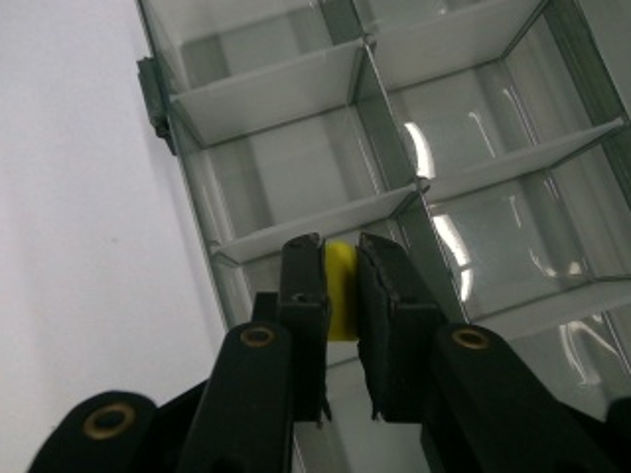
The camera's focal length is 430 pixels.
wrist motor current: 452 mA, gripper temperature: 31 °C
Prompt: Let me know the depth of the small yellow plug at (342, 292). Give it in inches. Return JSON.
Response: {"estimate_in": 3.5}

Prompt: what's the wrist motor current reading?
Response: 452 mA

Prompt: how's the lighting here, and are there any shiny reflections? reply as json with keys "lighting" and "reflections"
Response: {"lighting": "dim", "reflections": true}

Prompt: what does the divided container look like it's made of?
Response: clear plastic

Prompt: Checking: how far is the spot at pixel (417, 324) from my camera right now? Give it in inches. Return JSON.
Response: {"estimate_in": 2.8}

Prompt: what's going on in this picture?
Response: a black gripper is holding a small yellow object over a see-through box split into compartments, on a white surface.

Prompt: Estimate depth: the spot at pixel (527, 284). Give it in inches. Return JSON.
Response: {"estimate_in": 6.4}

